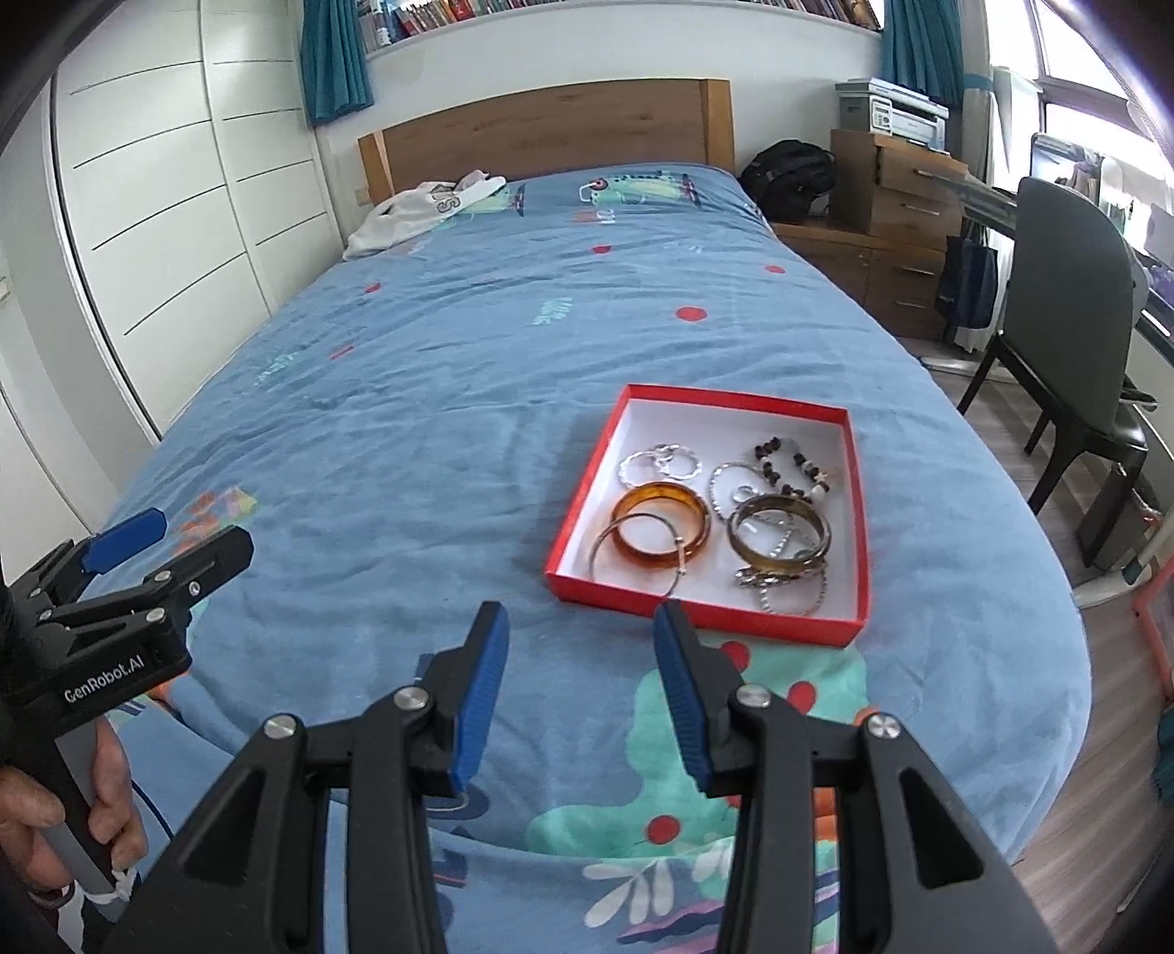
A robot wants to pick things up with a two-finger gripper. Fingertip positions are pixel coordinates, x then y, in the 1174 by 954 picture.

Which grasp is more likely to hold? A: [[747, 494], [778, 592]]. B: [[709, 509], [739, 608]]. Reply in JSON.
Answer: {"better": "A", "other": "slips"}

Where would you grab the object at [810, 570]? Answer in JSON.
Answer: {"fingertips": [[718, 531], [832, 545]]}

